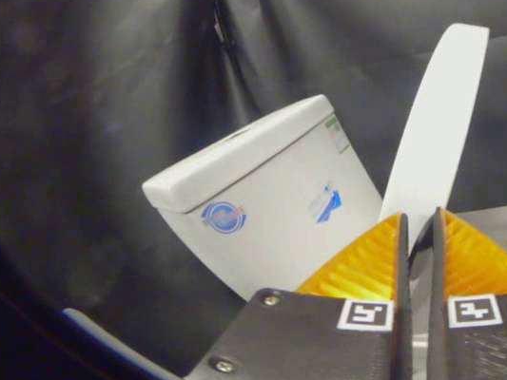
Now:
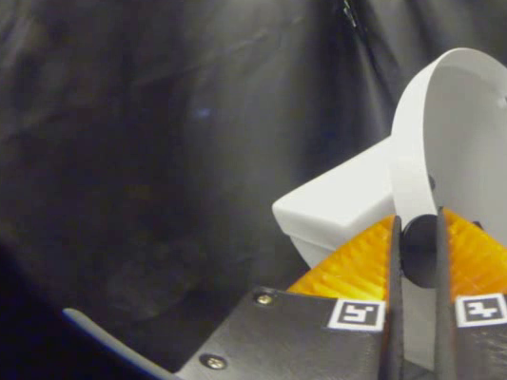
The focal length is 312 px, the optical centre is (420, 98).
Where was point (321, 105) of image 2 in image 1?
[191, 114]
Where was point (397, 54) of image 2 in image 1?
[256, 64]
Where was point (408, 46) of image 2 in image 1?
[265, 55]
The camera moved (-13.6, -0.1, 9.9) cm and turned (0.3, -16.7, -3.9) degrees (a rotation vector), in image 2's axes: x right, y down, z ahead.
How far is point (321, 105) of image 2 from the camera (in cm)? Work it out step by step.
Same point in image 1: (191, 114)
Lens distortion: too large to triangulate
Depth by eye ≈ 58.1 cm
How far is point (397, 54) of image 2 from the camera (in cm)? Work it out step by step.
Same point in image 1: (256, 64)
Lens distortion: too large to triangulate
Depth by eye ≈ 72.0 cm
